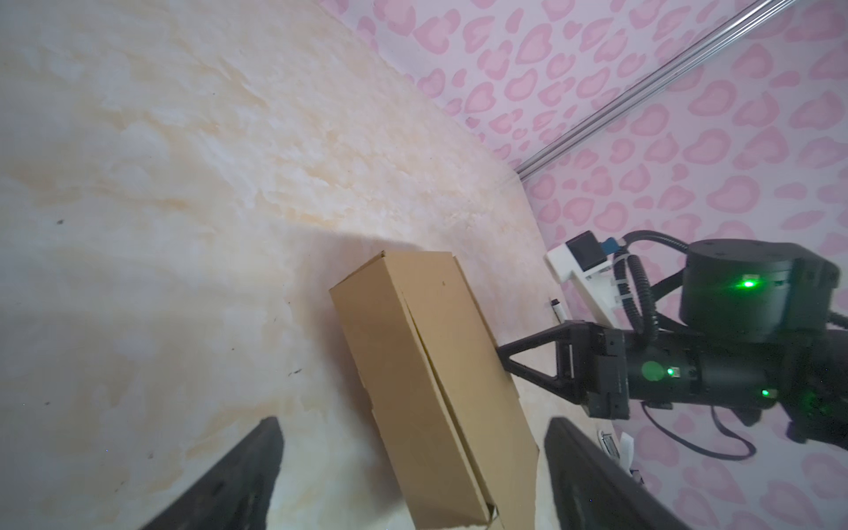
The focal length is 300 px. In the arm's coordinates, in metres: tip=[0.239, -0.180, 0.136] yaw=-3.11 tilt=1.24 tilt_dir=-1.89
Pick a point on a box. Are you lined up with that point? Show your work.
Box: pixel (445, 407)
Spot straight below the gripper: (249, 464)
Gap right in the image ≈ 0.073 m
Gap up in the image ≈ 0.025 m
Image right, in the arm's axes = (cos(yaw), sin(yaw)) = (cos(-3.11), sin(-3.11)) = (-1.000, -0.032)
Image up, in the arm's axes = (-sin(yaw), cos(yaw)) = (0.032, -1.000)
Move = gap right * image right + gap up * image up = 0.073 * (-1.000, -0.032) + 0.025 * (0.032, -1.000) = (-0.072, -0.027) m
New position = tip + move = (0.239, -0.180) + (-0.072, -0.027) = (0.167, -0.207) m
Length of the move = sqrt((-0.072)^2 + (-0.027)^2) = 0.077 m
Lined up (within 0.02 m)? 0.077 >= 0.02, so no
